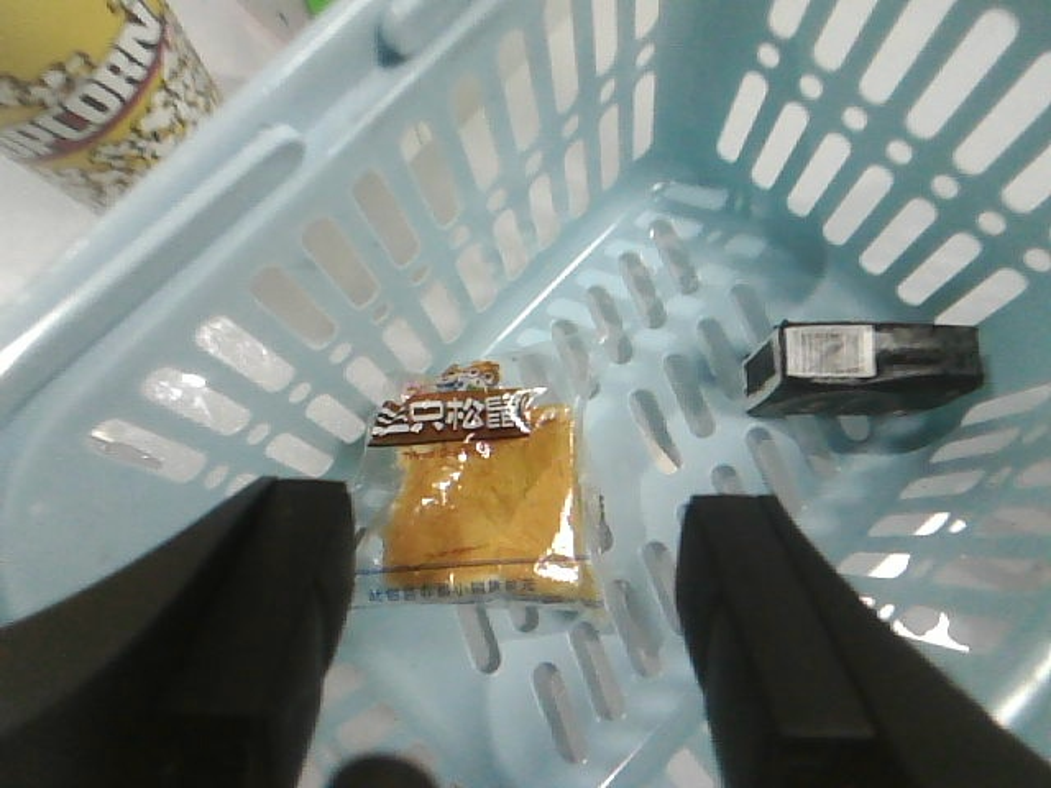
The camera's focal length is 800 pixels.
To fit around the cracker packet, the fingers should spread 8.5 cm.
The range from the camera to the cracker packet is 29.3 cm.
